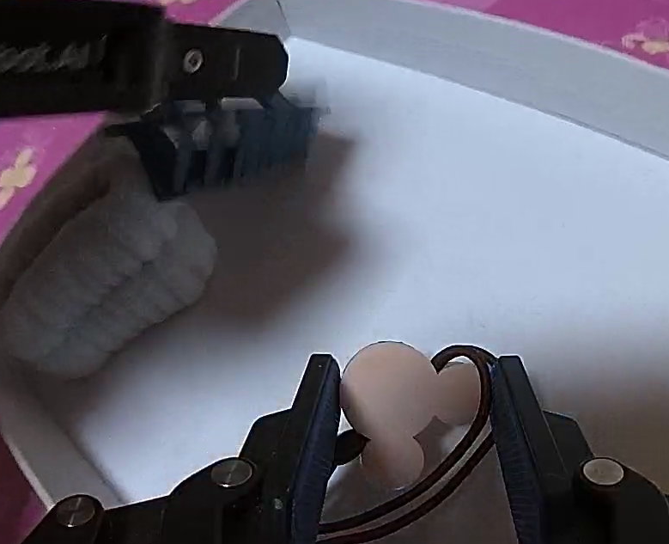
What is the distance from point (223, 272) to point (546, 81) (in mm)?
136

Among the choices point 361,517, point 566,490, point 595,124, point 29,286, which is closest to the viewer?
point 566,490

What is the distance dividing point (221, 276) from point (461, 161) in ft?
0.31

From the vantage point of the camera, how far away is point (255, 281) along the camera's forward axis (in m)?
0.18

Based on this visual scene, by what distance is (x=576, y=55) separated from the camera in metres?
0.16

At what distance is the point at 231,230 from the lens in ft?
0.63

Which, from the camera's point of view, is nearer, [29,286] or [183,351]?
[29,286]

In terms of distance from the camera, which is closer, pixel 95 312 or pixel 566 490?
pixel 566 490

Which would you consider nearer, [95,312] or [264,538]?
[264,538]

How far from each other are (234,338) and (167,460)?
46 millimetres

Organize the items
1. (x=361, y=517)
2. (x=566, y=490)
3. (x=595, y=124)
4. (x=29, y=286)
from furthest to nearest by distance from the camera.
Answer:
(x=595, y=124), (x=29, y=286), (x=361, y=517), (x=566, y=490)

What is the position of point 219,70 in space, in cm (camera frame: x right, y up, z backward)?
(-3.0, 5.0, -12.6)

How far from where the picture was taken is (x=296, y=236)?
18.3 cm

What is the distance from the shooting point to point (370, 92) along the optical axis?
21.2 cm

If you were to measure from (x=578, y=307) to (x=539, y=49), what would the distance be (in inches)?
3.67

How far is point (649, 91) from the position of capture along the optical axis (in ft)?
0.48

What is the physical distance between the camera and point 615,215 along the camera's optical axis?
155mm

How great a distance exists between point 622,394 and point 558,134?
0.10 m

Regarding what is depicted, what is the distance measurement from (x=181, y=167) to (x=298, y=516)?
105 millimetres

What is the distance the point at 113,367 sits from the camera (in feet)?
0.58

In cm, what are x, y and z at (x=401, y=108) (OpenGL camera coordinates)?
(2.6, 6.5, -20.2)

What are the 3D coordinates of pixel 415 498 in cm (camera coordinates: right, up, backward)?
(1.8, -5.6, -12.0)

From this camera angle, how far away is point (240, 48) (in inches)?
5.08
